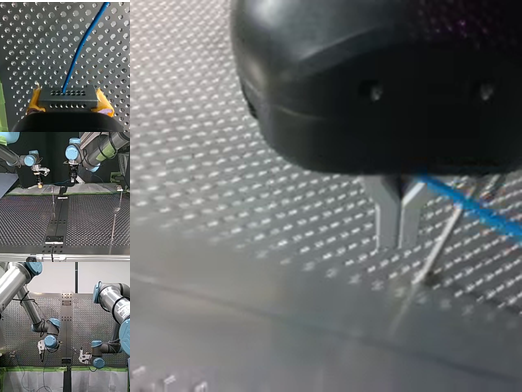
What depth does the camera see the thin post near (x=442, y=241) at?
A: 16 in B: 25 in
A
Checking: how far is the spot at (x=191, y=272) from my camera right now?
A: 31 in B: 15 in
B
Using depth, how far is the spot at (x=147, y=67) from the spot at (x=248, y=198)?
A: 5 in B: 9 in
B
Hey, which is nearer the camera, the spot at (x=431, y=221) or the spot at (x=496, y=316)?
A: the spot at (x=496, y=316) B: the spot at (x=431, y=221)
A
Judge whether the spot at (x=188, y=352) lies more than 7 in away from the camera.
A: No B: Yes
B
